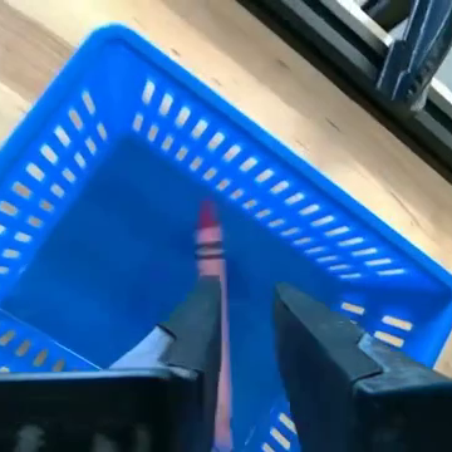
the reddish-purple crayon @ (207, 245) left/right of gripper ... left
